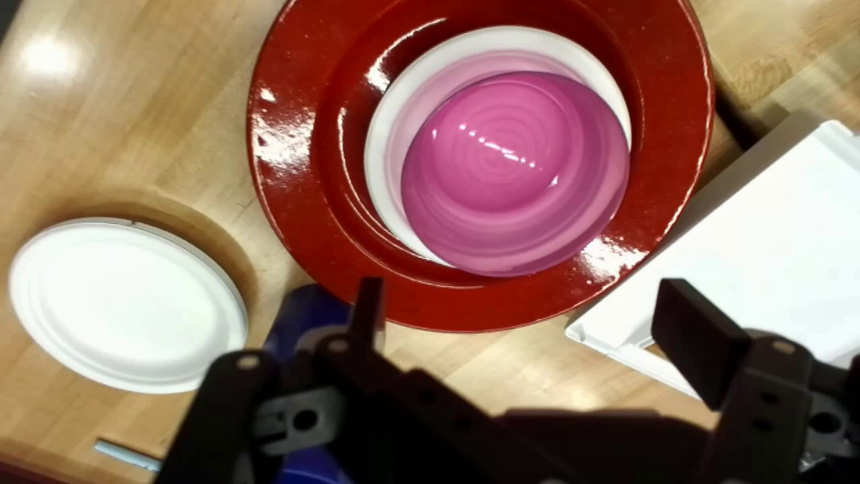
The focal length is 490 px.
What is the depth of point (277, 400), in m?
0.105
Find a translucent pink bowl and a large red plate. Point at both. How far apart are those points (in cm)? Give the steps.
Translucent pink bowl: pixel (504, 154), depth ≈ 29.6 cm
Large red plate: pixel (289, 147), depth ≈ 27.7 cm
Offset across the image ≈ 12.3 cm
Depth offset = 29.6 − 27.7 = 1.9 cm
Straight-line distance = √(offset across the image² + depth offset²) = √(12.3² + 1.9²) = 12.4 cm
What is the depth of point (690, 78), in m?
0.256
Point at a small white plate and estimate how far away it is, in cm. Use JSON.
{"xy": [384, 144], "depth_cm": 27.5}
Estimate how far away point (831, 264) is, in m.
0.342
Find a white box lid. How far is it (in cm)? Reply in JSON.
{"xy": [759, 269], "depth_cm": 34.3}
